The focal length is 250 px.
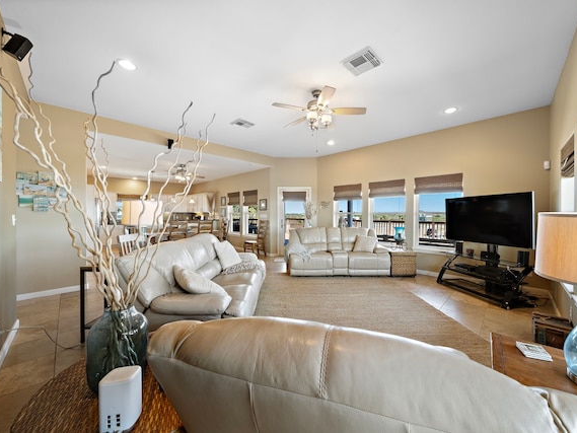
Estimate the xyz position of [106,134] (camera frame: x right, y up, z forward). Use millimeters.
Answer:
(-3050, 1382, 4275)

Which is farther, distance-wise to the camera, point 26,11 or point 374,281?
point 374,281

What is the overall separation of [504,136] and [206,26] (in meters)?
4.62

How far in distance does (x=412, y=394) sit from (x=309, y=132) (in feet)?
16.2

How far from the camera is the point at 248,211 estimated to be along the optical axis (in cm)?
826

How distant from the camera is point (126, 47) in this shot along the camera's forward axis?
8.08 ft

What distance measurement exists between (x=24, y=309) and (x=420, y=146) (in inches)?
268

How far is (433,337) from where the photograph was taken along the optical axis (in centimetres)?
248

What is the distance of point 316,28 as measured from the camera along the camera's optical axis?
2.16 m

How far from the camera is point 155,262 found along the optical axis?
2.39m

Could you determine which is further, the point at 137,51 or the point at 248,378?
the point at 137,51

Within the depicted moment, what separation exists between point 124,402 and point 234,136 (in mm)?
5017

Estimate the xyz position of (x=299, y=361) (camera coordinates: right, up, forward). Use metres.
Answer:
(0.02, -0.29, 0.49)

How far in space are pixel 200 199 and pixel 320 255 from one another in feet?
21.2

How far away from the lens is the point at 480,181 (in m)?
4.22

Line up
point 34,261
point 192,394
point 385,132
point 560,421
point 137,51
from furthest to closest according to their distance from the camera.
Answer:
point 385,132, point 34,261, point 137,51, point 192,394, point 560,421

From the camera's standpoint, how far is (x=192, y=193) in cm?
1060

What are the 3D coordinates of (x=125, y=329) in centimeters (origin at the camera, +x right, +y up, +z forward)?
(-60, -42, 93)

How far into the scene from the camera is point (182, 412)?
0.66m

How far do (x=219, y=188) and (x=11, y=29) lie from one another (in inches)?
274

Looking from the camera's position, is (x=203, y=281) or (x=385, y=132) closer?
(x=203, y=281)

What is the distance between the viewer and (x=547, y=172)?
3592 millimetres

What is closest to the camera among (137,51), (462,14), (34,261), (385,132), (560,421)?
(560,421)
